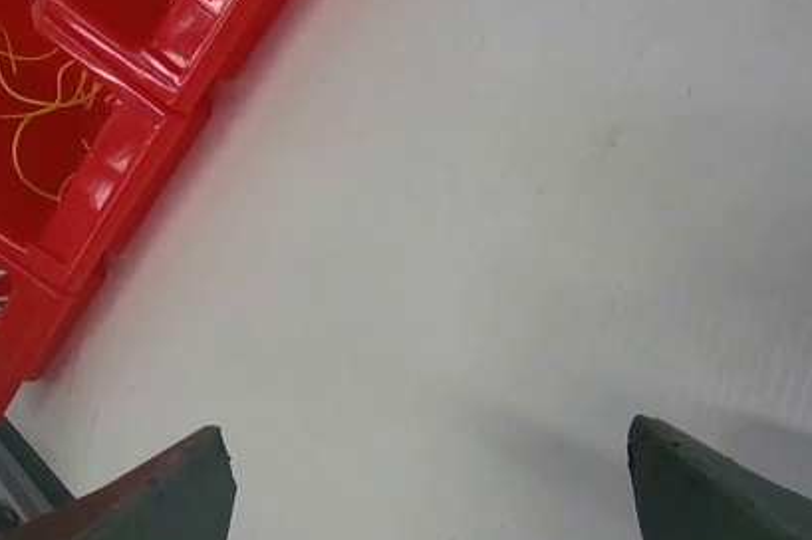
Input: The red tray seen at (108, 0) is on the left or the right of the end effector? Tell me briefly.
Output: left
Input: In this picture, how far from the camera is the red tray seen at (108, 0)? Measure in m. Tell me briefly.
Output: 0.319 m or so.
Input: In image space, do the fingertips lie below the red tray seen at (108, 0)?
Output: Yes.
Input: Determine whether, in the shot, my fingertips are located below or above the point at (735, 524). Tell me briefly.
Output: The fingertips appear above the point at (735, 524) in the shot.
